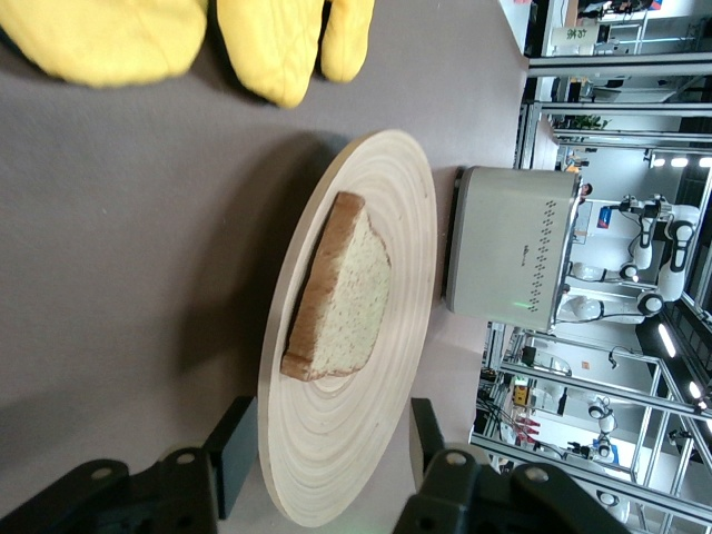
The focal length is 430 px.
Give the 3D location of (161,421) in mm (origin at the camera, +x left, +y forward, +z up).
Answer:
(99, 215, -75)

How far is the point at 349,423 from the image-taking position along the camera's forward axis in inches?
14.82

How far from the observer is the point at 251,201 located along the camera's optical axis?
251 millimetres

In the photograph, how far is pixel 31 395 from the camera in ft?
0.514

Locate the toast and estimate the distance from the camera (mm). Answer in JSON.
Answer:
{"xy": [345, 296], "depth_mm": 283}

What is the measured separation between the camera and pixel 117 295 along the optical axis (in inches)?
7.15

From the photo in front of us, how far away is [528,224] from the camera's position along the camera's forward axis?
63.2 centimetres

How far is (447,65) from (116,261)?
502 millimetres

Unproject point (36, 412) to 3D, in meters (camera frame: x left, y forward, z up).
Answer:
(0.120, 0.159, -0.052)

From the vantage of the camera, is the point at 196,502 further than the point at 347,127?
No

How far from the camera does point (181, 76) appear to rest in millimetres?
192

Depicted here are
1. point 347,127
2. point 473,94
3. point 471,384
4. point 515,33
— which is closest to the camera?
point 347,127

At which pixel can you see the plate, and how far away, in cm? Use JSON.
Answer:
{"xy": [366, 423], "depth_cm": 39.9}

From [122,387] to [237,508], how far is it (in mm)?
147

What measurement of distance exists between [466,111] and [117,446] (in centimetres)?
65.2

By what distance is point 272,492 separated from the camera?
0.239 m

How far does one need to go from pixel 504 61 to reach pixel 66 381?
3.177ft

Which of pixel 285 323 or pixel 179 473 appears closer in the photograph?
pixel 179 473

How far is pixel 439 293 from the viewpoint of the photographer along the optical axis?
71.2cm
